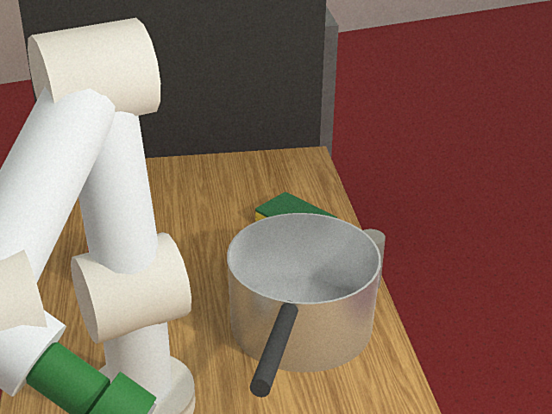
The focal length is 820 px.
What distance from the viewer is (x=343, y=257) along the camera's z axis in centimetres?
115.8

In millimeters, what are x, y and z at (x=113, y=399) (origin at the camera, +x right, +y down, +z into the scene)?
(-135, 160, 673)

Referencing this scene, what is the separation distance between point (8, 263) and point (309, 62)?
99.1 centimetres

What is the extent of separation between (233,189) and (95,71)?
67.6 cm

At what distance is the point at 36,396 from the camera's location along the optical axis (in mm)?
1002

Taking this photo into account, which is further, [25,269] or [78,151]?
[78,151]

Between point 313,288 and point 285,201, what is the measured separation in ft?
0.64

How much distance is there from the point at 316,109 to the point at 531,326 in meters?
1.27

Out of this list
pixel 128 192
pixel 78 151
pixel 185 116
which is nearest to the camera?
pixel 78 151

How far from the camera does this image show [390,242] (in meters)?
2.89

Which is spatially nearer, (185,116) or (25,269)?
(25,269)

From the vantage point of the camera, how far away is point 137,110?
80.4 cm

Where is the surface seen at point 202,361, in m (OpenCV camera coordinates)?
(-0.096, 0.201, 1.058)

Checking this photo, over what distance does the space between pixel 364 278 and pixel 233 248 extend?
0.19m

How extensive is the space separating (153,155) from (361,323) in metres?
0.73

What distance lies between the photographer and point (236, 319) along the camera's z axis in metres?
1.06

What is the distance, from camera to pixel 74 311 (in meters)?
1.14

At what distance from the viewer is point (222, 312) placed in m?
1.14

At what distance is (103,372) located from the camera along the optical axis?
0.99 m

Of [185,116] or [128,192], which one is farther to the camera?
[185,116]

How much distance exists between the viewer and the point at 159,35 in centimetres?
149.3

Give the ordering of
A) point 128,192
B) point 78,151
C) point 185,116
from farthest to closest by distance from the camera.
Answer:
point 185,116, point 128,192, point 78,151

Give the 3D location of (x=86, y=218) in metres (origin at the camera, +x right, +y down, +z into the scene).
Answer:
(-0.195, 0.012, 0.834)
